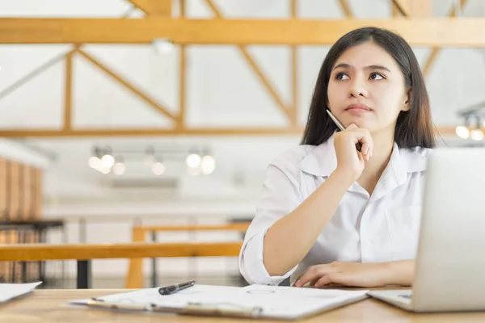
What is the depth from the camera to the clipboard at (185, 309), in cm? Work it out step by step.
Opposite edges: (86, 304), (262, 311)
Real span across the line of sight: about 23.3 cm
Apparent span = sqrt((262 - 86)^2 + (311 - 304)^2) = 176 px
Focal length: about 1030 px
Depth = focal length * real span / apparent span = 1030 * 23.3 / 176 = 136.4 cm
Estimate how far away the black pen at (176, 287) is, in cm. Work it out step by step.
Opposite edges: (158, 292), (194, 284)
Real span across the line of sight: about 5.3 cm
Apparent span = sqrt((194 - 158)^2 + (292 - 284)^2) = 37 px
Depth = focal length * real span / apparent span = 1030 * 5.3 / 37 = 147.5 cm
